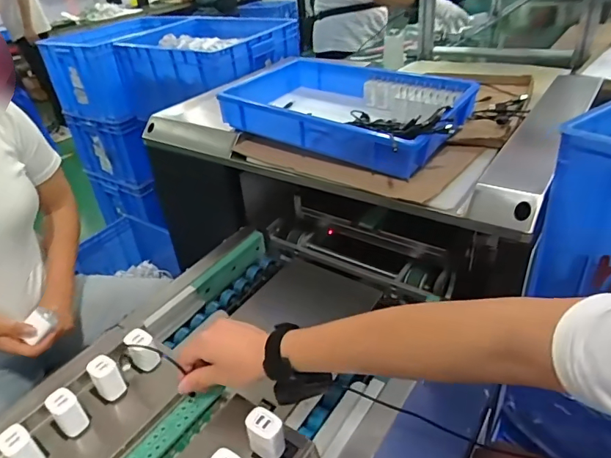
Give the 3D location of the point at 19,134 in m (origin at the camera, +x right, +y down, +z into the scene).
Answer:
(-0.521, -0.172, 0.784)

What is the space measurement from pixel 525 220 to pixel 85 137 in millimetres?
1708

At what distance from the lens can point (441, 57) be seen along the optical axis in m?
1.430

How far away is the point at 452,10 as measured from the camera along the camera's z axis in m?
1.640

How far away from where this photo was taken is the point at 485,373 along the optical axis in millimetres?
426

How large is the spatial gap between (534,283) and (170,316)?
573 mm

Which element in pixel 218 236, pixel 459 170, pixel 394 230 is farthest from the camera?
pixel 218 236

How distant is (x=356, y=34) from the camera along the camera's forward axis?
5.866 ft

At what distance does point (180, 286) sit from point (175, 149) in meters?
0.330

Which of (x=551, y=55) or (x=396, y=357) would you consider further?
(x=551, y=55)

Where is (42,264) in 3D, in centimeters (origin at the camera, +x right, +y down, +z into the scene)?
(-51.9, 6.9, 86.3)

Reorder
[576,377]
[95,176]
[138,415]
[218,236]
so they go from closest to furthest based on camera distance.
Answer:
[576,377] → [138,415] → [218,236] → [95,176]

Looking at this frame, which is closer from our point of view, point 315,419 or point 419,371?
point 419,371

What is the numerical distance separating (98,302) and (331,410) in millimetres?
613

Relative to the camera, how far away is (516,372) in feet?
1.330

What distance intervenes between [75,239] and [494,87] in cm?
97.9

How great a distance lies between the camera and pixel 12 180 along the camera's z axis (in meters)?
0.748

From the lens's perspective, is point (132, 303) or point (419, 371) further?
point (132, 303)

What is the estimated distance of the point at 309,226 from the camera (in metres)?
0.986

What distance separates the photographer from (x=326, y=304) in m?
0.920

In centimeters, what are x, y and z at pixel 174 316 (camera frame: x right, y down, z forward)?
(-22.7, 15.1, 77.1)

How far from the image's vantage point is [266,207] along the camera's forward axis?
40.43 inches

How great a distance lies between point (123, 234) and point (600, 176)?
157.6 cm
